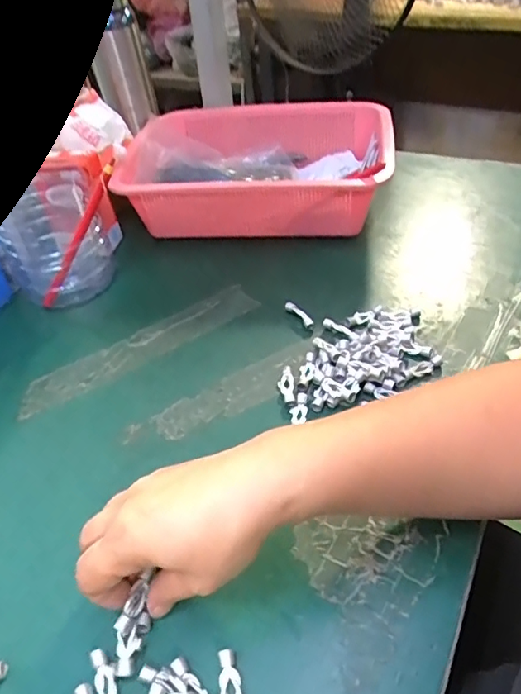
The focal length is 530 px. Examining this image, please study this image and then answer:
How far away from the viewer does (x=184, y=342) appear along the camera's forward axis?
0.476 meters

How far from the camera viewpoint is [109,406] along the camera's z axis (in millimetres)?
429

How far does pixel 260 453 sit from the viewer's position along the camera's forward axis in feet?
0.878

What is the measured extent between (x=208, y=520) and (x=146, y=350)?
24.6 centimetres

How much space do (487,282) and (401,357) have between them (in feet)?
0.449

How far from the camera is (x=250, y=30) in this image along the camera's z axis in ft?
4.760

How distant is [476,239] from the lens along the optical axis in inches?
21.52

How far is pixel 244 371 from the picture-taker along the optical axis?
44.4 cm

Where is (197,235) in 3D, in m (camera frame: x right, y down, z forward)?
(-0.069, -0.122, 0.578)

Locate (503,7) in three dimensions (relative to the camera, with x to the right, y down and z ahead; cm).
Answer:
(48.4, -67.7, 105.1)

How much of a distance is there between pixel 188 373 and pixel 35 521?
0.159 m

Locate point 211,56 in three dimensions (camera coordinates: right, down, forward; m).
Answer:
(-0.059, -0.347, 0.629)

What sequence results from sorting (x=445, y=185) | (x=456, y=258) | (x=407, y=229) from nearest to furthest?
(x=456, y=258)
(x=407, y=229)
(x=445, y=185)

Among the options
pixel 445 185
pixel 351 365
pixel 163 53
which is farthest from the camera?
pixel 163 53

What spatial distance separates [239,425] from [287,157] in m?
0.392

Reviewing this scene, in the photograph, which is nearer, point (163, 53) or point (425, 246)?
point (425, 246)

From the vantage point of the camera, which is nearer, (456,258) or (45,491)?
(45,491)

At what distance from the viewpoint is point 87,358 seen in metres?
0.471

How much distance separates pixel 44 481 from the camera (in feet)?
1.264

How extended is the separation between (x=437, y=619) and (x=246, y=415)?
18.8cm

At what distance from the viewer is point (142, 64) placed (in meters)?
0.642

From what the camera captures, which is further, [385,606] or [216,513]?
[385,606]

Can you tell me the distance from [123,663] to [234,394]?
0.202 meters
